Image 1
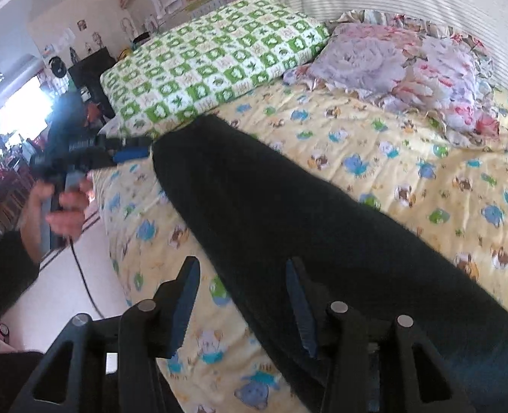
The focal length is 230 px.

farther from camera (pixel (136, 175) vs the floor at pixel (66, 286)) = the floor at pixel (66, 286)
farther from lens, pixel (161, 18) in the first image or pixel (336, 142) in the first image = pixel (161, 18) in the first image
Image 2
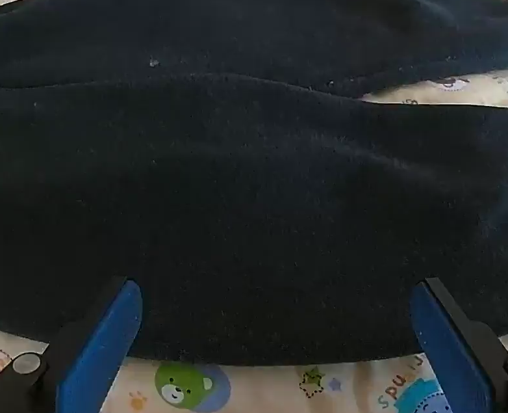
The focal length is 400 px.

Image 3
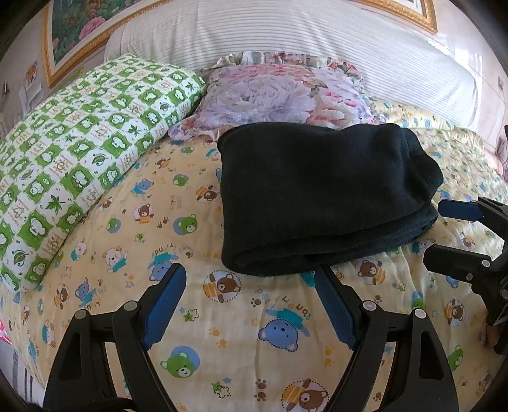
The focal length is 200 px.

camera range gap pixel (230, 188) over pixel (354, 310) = 3.0 inches
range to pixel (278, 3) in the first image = 18.9 inches
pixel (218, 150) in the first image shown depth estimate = 10.9 inches
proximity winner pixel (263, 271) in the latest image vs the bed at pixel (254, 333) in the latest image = the bed at pixel (254, 333) in the latest image
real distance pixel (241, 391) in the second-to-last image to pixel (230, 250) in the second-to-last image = 2.2 inches
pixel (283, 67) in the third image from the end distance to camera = 18.9 inches
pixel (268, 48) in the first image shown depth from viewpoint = 18.1 inches
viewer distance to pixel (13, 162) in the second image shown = 7.1 inches
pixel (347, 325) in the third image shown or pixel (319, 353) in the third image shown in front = pixel (347, 325) in the third image shown
